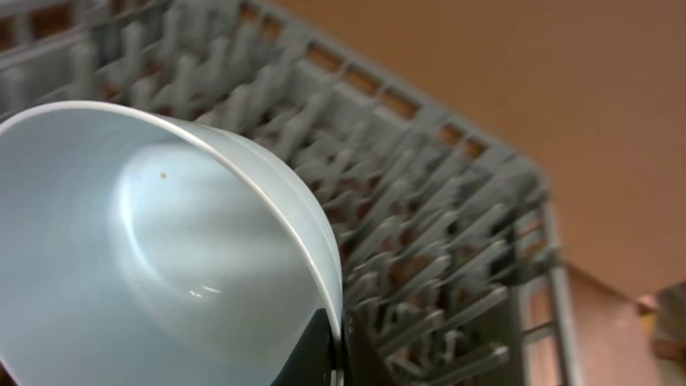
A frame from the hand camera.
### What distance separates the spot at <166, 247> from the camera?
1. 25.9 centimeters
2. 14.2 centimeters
2

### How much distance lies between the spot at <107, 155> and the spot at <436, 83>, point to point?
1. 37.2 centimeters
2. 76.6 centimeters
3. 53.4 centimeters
1

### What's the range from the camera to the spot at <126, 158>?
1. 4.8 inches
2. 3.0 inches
1

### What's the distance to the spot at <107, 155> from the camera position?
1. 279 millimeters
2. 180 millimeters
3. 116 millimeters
3

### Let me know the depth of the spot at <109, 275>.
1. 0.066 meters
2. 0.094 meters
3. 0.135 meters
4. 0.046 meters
3

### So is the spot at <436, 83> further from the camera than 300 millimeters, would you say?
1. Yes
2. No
1

